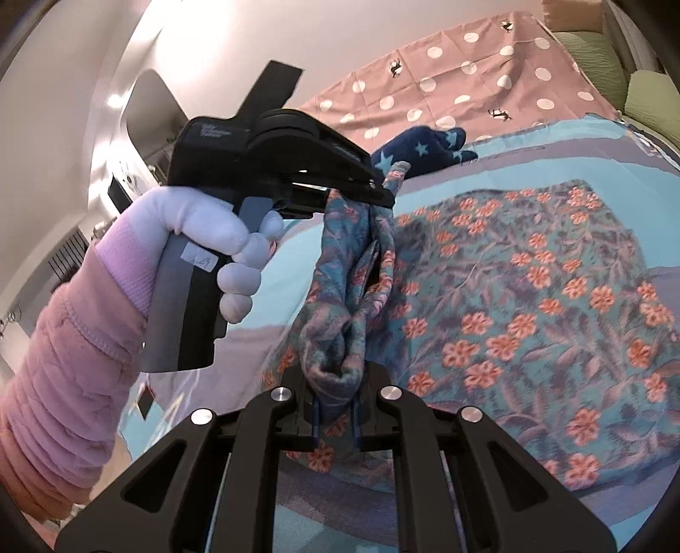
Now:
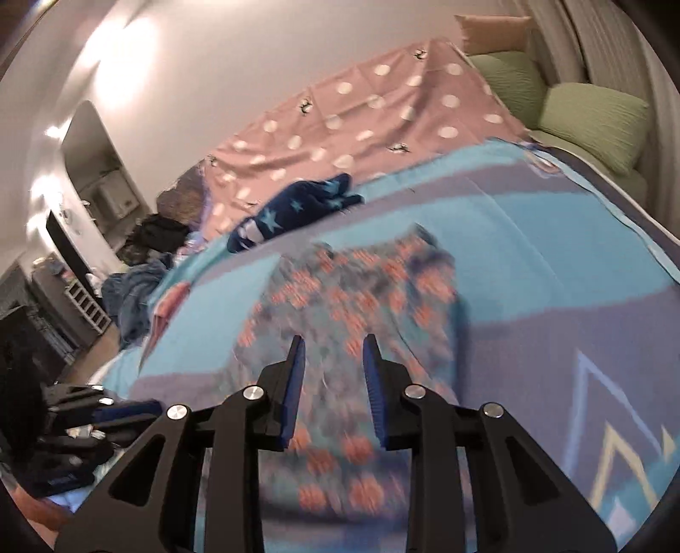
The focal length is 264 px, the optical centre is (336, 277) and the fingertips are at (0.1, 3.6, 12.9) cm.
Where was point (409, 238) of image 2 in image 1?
[572, 184]
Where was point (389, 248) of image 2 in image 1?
[558, 190]
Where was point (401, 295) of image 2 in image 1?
[590, 238]
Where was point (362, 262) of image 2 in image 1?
[536, 200]
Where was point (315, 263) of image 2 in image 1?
[482, 198]
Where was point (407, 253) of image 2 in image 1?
[580, 198]
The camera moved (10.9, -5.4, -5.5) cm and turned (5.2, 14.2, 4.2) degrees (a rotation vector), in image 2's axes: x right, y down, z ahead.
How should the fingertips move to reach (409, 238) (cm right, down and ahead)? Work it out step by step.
In image 1: (572, 184)
Lens distortion: too large to triangulate
Depth by eye ≈ 30.3 cm
Right of the camera ≈ 8.6 cm
Down from the camera ≈ -4.5 cm
From the fingertips = (right, down, depth) − fingertips = (8.6, -4.5, 30.3) − (0.1, 3.6, 12.9) = (8.5, -8.1, 17.4) cm
Would closing now pinch that exact spot? no
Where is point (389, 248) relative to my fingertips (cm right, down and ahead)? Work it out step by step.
In image 1: (558, 190)
Lens distortion: too large to triangulate
Depth by eye ≈ 31.9 cm
Right of the camera ≈ 6.6 cm
Down from the camera ≈ -3.6 cm
From the fingertips = (right, down, depth) − fingertips = (6.6, -3.6, 31.9) − (0.1, 3.6, 12.9) = (6.5, -7.2, 19.0) cm
Would closing now pinch that exact spot? no
